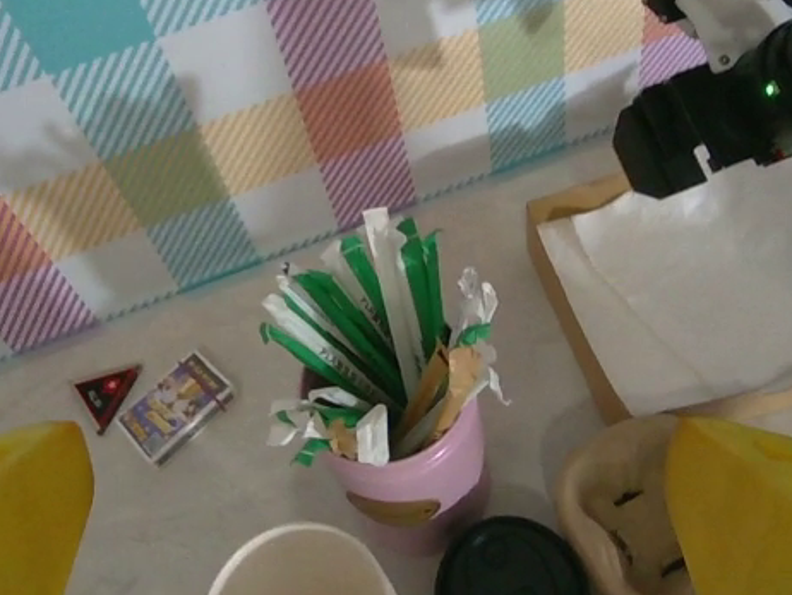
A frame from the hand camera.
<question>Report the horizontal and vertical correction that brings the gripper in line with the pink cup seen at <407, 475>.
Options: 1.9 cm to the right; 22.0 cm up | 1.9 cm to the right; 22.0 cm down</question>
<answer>1.9 cm to the right; 22.0 cm down</answer>
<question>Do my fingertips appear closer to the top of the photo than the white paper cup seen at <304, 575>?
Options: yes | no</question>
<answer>yes</answer>
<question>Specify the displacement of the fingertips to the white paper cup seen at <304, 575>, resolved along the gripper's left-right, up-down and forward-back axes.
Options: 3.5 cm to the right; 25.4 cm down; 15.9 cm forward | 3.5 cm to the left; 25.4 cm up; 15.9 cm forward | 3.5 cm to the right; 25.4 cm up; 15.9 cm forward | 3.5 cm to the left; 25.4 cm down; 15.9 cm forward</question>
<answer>3.5 cm to the left; 25.4 cm down; 15.9 cm forward</answer>
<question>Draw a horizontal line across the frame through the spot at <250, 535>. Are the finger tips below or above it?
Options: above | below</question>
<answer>above</answer>
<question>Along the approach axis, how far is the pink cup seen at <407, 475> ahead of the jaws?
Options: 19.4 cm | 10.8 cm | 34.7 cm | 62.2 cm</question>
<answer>19.4 cm</answer>
